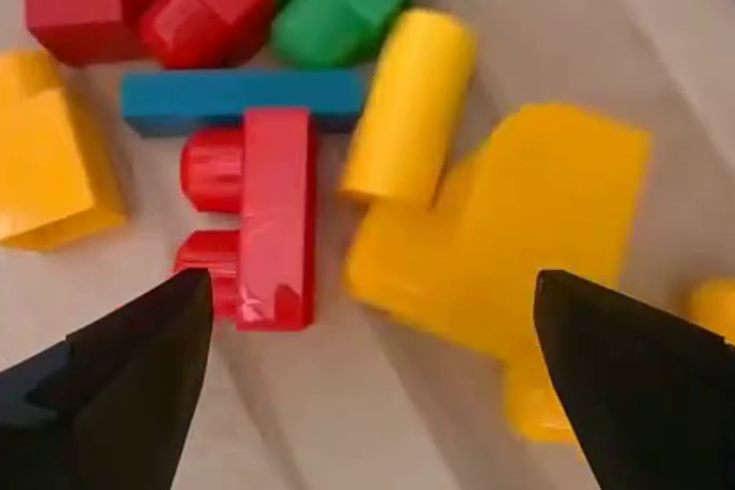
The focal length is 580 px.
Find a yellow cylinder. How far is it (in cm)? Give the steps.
Position in the image: (409, 80)
Edge pixels: (368, 96), (457, 125)
Size in the image = sqrt((457 - 368)^2 + (125 - 96)^2) = 94 px
Real size ≈ 2.9 cm
Depth = focal length * real size / size in the image = 580 * 2.9 / 94 = 17.9 cm
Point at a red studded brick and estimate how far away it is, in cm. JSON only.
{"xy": [260, 215], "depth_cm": 15.8}
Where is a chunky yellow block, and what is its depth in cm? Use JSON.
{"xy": [526, 224], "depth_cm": 13.2}
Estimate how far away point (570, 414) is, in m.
0.096
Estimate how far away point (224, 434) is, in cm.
17.8
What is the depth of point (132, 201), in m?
0.189
